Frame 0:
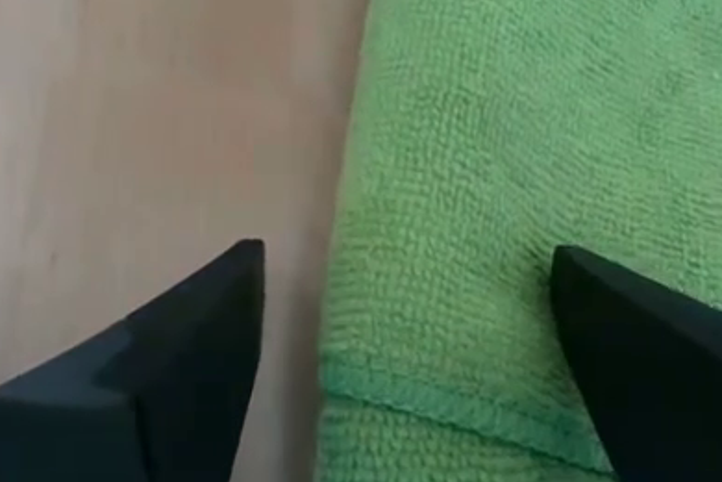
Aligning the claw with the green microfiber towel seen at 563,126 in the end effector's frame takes 3.5cm right and 2.3cm up.
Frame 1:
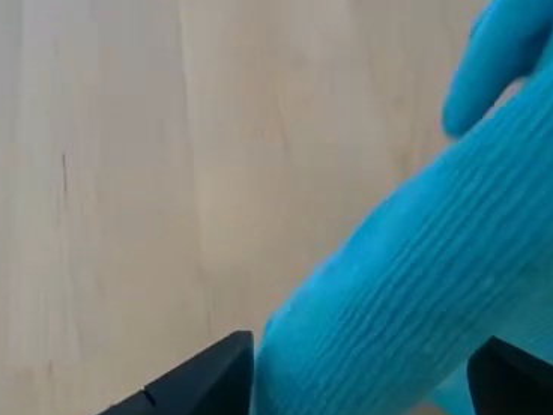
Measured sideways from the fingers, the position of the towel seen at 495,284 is 1.9cm right.
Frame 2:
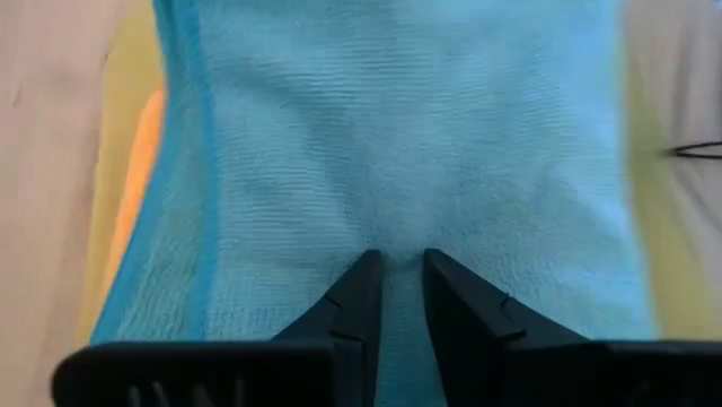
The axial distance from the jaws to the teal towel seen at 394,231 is 0.8cm.
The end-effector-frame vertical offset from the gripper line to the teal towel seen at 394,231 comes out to 1.0cm up.
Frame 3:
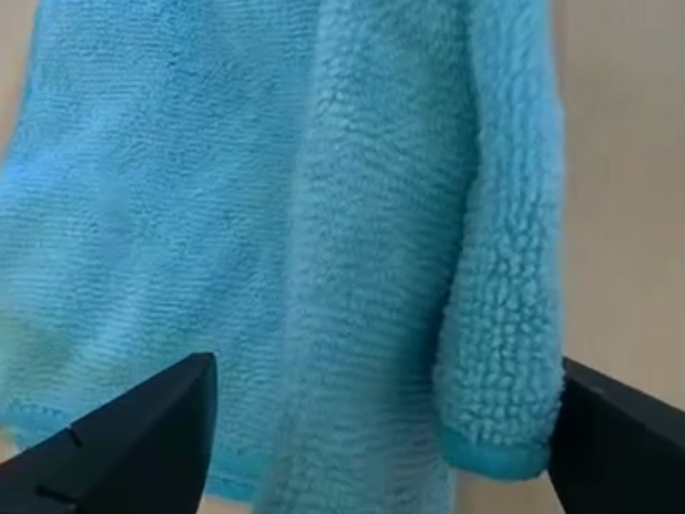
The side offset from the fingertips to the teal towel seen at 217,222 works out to 3.9cm left.
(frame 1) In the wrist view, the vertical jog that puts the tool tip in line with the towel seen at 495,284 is 2.7cm up.
